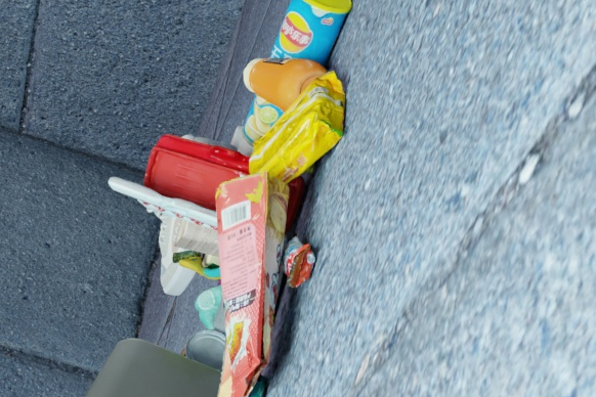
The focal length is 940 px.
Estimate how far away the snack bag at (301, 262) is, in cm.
90.5
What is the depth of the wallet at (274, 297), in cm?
105.2
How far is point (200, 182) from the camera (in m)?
1.002
